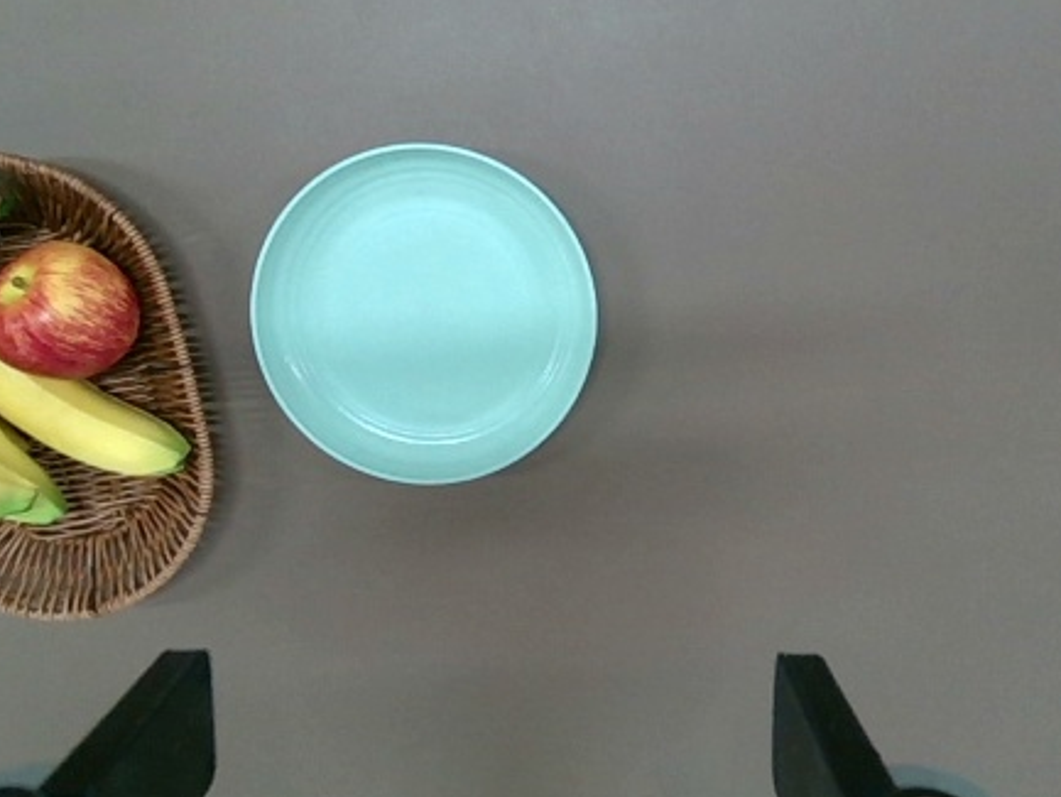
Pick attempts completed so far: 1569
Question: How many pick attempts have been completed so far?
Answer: So far, 1569 pick attempts have been completed.

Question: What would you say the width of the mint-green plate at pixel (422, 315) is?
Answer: 19.9 centimeters

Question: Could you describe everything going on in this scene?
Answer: An empty pale turquoise plate sits on a plain gray surface, with a woven basket holding an apple and bananas partly in view on the left. Two dark gripper fingers reach in from the bottom corners, and the right side of the surface is bare.

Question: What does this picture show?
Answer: It shows an overhead view of an empty light turquoise plate beside a basket of fruit on a gray surface, with two dark gripper fingers at the bottom.

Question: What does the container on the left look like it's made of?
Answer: It looks like woven brown wicker.

